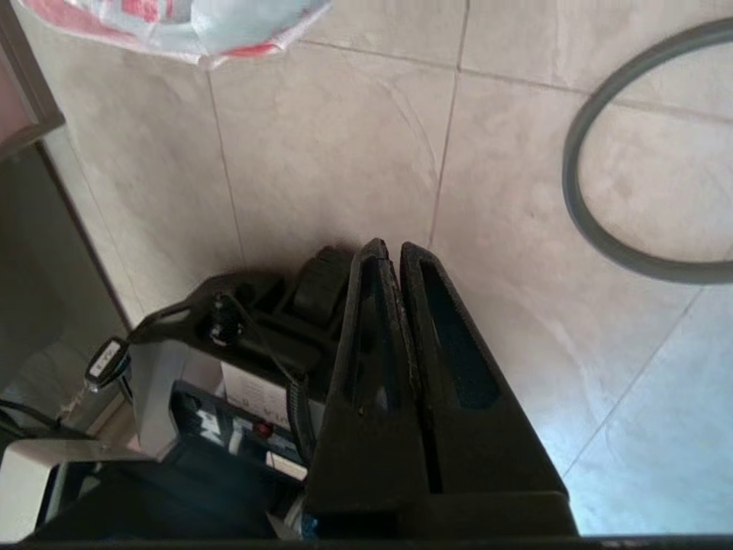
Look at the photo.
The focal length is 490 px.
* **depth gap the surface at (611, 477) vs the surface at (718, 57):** 16.7 in
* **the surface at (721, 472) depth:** 27.9 in
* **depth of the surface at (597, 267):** 22.2 in
